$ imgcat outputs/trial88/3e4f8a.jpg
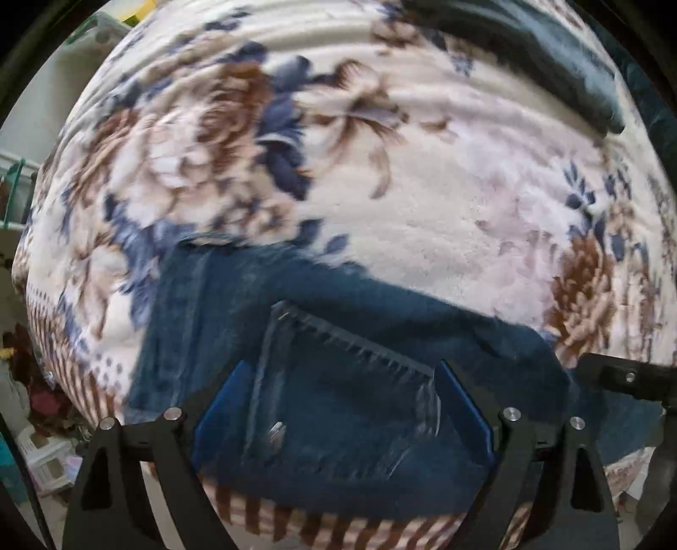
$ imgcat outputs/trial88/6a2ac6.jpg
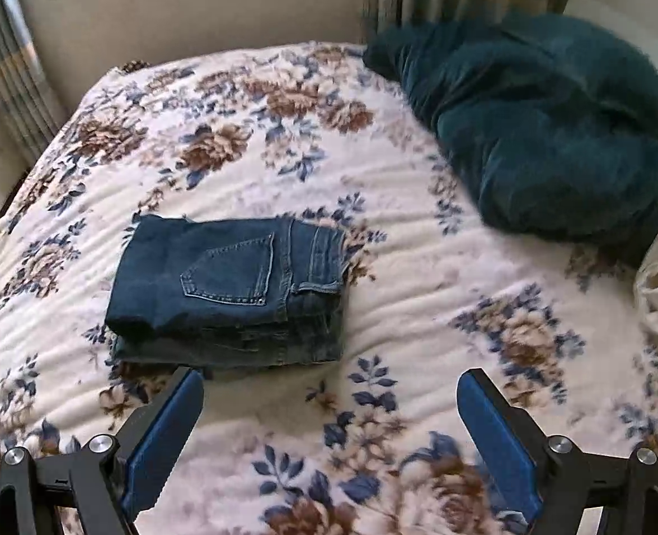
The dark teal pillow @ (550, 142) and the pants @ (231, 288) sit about 0.543 meters from each other.
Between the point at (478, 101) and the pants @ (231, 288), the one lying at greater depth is the point at (478, 101).
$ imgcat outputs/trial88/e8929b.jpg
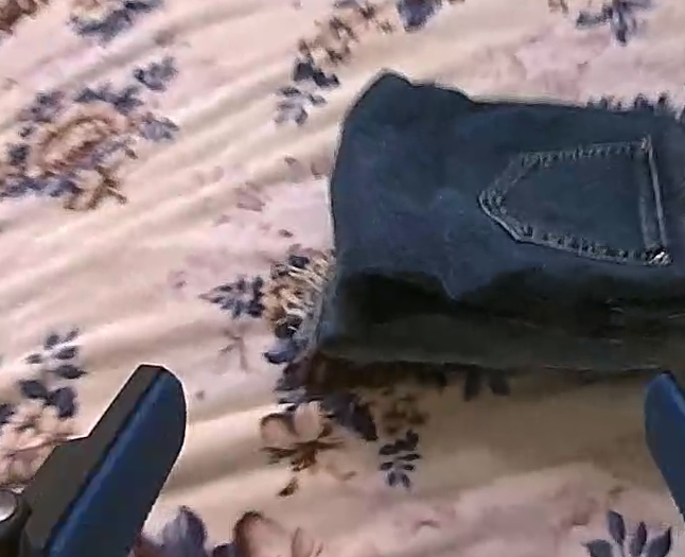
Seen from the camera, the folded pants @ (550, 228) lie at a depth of 0.403 meters.
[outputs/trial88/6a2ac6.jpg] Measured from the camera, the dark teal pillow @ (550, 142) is 0.467 meters away.
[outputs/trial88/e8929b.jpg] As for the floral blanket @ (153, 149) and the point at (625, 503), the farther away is the floral blanket @ (153, 149).
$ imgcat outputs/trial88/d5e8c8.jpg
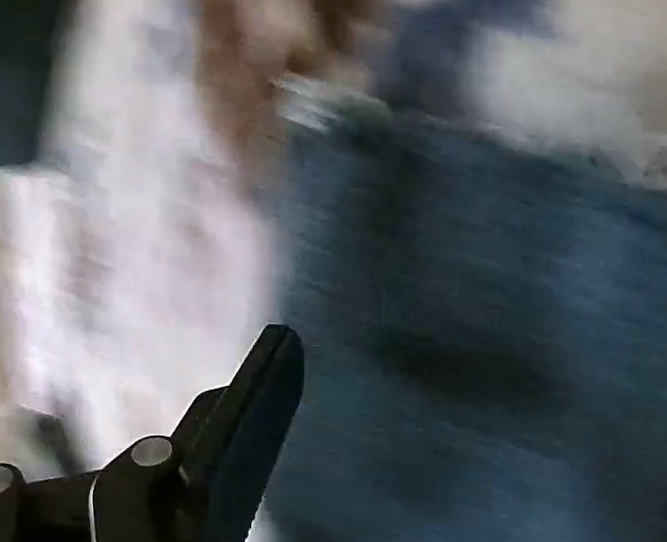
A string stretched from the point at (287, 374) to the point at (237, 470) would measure 0.031 meters.
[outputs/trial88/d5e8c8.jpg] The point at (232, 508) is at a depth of 0.085 meters.
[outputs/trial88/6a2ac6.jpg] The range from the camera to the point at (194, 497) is 0.313 meters.
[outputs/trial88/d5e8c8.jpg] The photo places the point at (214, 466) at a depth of 0.083 meters.
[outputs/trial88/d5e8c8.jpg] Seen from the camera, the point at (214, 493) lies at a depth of 0.080 meters.
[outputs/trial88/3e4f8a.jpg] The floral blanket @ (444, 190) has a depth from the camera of 0.189 meters.
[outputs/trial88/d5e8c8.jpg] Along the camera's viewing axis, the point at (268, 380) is 0.106 meters out.
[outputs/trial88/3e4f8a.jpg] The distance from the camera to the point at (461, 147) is 0.188 meters.
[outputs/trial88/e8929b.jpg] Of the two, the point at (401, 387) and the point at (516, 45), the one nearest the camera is the point at (401, 387).
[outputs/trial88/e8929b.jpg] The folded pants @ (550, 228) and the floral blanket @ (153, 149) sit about 0.373 meters from each other.
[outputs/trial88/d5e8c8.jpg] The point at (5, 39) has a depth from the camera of 0.462 meters.
